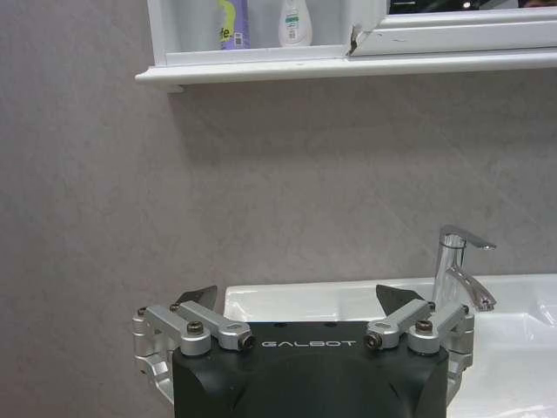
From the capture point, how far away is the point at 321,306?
2.046 feet

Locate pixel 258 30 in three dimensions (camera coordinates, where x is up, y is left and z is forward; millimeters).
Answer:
(296, 35, 551)

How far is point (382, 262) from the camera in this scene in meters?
0.65

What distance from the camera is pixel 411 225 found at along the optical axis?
628 millimetres

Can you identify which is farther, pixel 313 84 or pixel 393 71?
pixel 313 84

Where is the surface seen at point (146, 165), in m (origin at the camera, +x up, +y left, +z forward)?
(0.084, 0.236, 0.608)

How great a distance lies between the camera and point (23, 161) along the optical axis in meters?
0.61

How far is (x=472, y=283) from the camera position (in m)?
0.50

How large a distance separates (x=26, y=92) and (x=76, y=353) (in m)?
0.51

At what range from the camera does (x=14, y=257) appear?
25.75 inches

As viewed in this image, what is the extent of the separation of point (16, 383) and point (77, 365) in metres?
0.14

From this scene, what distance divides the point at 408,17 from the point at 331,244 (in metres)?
0.38

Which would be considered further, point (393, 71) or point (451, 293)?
point (451, 293)

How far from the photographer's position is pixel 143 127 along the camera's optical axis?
59.2 cm

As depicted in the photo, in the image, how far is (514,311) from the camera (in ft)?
2.08

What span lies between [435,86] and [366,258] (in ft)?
1.05

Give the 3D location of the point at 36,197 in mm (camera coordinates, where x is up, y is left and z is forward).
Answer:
(29, 447, 624)

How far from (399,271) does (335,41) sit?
0.42 m

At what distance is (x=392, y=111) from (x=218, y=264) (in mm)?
416

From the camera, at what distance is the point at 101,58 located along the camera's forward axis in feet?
1.85
